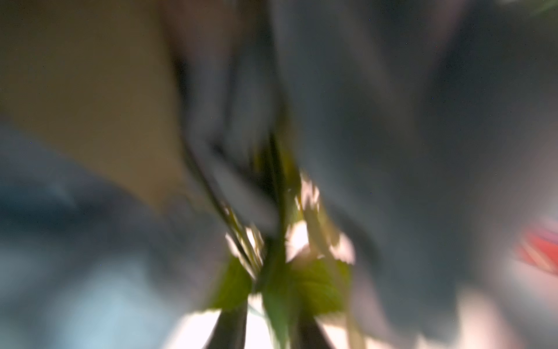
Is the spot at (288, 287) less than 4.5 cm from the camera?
no
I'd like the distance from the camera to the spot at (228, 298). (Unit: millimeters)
roughly 97 mm
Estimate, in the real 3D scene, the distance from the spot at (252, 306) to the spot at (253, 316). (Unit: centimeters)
roughly 5 cm
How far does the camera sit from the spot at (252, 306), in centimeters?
roughly 11 cm
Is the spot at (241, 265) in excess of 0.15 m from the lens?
no
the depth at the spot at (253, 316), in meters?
roughly 0.15 m
